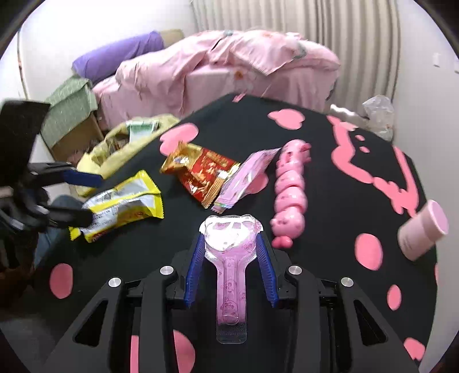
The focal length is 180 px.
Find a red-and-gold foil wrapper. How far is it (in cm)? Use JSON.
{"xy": [201, 172], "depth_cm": 19.8}
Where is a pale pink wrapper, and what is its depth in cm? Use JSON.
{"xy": [247, 175], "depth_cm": 18.4}
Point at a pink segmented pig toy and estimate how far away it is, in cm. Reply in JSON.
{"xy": [290, 195], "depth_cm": 15.9}
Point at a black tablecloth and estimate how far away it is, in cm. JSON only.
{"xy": [324, 184], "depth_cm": 20.6}
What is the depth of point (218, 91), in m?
0.501
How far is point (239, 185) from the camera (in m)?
0.178
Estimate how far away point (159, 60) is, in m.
0.488
